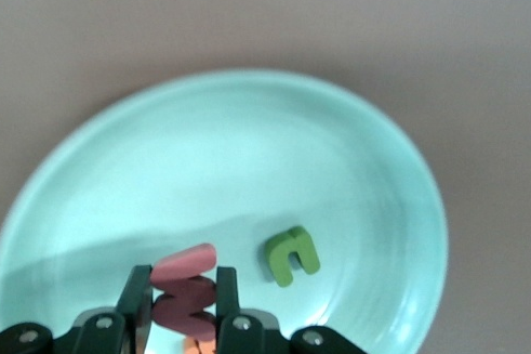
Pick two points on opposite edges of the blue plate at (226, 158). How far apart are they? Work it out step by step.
Actual size ≈ 18.0 cm
Opposite edges: (23, 190), (446, 233)
Size in pixels = √((446 − 23)² + (233 − 190)²) = 425 px
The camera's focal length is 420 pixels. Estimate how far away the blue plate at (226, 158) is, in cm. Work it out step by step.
Depth = focal length × actual size ÷ size in pixels = 420 × 18.0 ÷ 425 = 17.8 cm
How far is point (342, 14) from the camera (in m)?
0.181
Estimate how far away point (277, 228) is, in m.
0.197
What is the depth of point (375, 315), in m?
0.212
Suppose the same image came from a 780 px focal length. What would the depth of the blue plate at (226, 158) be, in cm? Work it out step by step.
Depth = focal length × actual size ÷ size in pixels = 780 × 18.0 ÷ 425 = 33.0 cm
